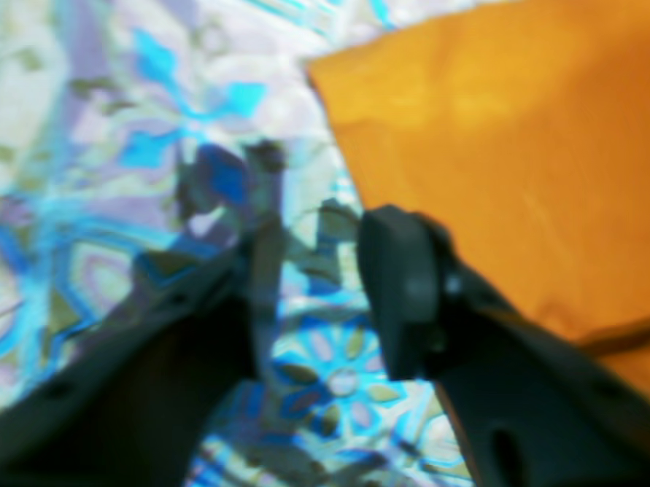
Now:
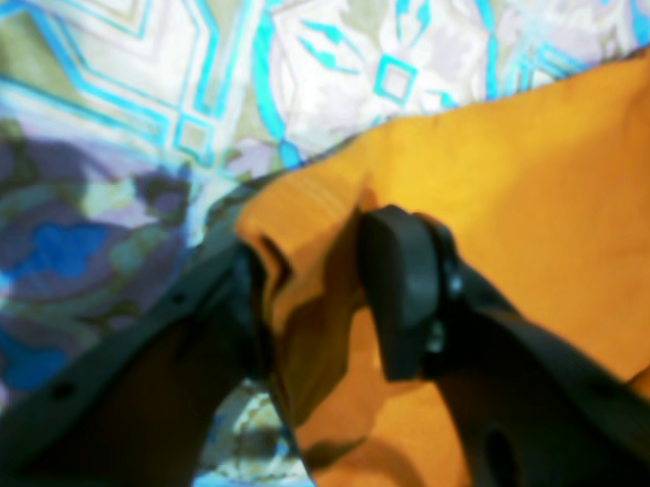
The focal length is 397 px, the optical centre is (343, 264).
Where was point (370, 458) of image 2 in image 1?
hidden
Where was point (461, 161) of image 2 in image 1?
[523, 52]
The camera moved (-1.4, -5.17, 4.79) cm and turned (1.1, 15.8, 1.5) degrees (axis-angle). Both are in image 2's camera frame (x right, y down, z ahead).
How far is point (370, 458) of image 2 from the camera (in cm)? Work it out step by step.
In image 1: hidden, so can't triangulate
Estimated depth: about 13.9 cm
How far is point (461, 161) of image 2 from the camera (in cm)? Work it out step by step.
In image 1: (523, 52)
Lens distortion: small
Corrected for the turn = (523, 52) rotated by (-1.1, -15.8, -1.5) degrees = (397, 75)
Disparity in y = 75 - 161 = -86 px
Pixels from centre = 75 - 264 = -189 px
Depth = (focal length * move down - pixels from centre * move ahead) / disparity = (397 * (-5.17) - (-189) * 4.79) / (-86) = (-2052.49 - (-905.31)) / (-86) = -1147.18 / (-86) = 13.3 cm
